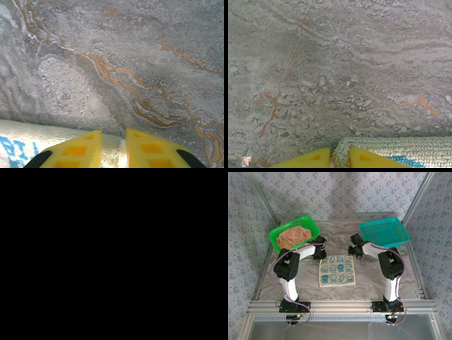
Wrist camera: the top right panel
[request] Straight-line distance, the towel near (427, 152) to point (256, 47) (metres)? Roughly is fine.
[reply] 0.09 metres
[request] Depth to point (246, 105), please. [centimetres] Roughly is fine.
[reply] 8 centimetres
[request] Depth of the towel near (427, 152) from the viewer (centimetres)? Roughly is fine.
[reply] 9 centimetres
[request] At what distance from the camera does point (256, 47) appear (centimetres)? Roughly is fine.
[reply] 8 centimetres
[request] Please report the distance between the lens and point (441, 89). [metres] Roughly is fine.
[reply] 0.09 metres
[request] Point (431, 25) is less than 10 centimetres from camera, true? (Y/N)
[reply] Y
